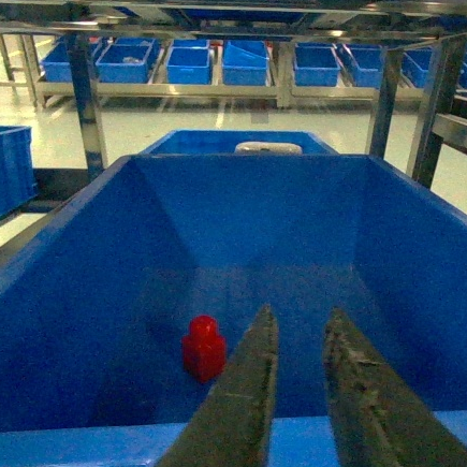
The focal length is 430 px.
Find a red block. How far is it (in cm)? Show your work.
Location: (204, 347)
Edges: (200, 316), (208, 381)
Apparent size = √((208 − 200)² + (381 − 316)²) = 65 px
Physical size ≈ 6.4 cm
Distance from the camera = focal length × physical size / apparent size = 430 × 6.4 / 65 = 42.3 cm
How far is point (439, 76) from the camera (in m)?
0.891
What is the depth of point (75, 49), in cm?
88.1
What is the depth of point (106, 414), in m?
0.379
